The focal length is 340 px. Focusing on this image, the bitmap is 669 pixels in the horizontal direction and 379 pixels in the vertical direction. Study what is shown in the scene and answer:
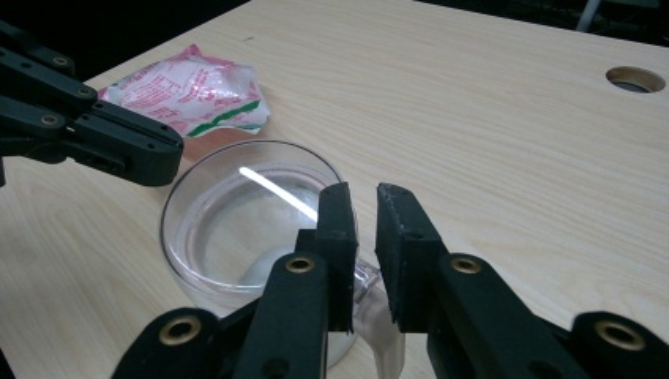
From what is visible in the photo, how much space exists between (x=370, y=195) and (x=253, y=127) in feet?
0.380

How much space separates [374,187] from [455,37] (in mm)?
277

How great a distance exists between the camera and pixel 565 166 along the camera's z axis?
27.6cm

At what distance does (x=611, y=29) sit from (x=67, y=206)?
1.959 m

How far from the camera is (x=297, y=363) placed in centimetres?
4.7

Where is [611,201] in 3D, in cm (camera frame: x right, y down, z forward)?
(20.4, 0.9, 25.0)

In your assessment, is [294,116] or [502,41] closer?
[294,116]

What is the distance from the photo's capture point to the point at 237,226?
0.154 metres

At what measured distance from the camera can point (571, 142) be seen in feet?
0.962

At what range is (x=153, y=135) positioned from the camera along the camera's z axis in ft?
0.503

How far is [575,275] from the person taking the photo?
216 mm

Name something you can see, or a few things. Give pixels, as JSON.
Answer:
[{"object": "handle", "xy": [371, 288]}]

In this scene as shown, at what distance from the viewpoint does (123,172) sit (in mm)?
151

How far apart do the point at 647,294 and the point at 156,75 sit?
43.6 cm

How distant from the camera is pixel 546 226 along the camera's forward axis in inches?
9.49

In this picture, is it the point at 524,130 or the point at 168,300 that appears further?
the point at 524,130

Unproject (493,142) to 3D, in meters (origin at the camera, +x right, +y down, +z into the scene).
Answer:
(0.140, -0.041, 0.302)
